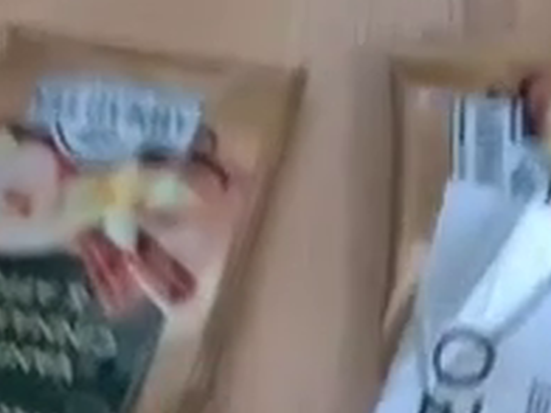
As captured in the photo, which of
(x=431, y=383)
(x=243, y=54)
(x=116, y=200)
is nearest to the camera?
(x=431, y=383)

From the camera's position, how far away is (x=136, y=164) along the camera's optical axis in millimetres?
162

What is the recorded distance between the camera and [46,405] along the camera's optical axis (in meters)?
0.140

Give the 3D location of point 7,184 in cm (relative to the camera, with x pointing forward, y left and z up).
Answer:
(16.3, 4.6, 0.4)

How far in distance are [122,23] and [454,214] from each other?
78mm

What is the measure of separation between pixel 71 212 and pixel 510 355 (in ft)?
0.251

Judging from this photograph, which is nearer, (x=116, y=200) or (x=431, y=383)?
(x=431, y=383)

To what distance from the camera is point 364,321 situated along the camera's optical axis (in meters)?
0.147

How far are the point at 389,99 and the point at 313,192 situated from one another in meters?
0.024

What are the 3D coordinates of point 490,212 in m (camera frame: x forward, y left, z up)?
(0.148, -0.035, -0.001)

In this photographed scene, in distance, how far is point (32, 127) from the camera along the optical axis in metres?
0.169

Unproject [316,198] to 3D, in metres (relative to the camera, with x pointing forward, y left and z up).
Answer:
(0.160, -0.007, 0.001)

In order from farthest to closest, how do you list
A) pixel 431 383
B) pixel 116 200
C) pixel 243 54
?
pixel 243 54, pixel 116 200, pixel 431 383

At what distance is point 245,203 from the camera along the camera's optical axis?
157mm

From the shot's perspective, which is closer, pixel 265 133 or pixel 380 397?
pixel 380 397

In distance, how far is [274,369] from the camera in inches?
5.68

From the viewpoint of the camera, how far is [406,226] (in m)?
0.152

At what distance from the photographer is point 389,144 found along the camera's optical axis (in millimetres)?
164

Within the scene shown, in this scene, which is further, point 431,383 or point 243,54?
point 243,54

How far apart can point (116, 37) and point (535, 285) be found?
0.309 feet

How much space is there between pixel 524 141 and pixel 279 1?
5.8 centimetres

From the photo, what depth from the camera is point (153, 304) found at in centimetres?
14.8
